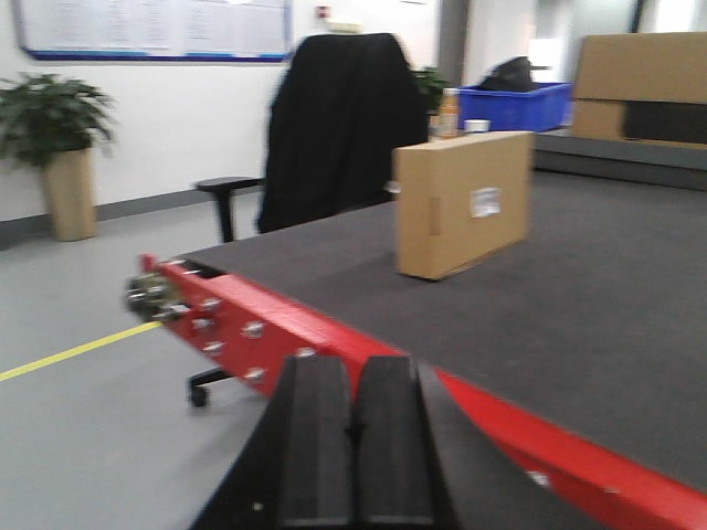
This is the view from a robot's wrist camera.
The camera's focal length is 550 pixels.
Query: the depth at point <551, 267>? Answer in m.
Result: 0.705 metres
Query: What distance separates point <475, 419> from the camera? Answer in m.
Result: 0.390 metres
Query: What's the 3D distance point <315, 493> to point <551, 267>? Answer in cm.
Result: 68.0 centimetres
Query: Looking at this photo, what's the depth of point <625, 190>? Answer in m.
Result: 1.063 metres
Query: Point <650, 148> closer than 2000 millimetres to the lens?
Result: yes
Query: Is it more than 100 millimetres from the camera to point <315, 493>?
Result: no
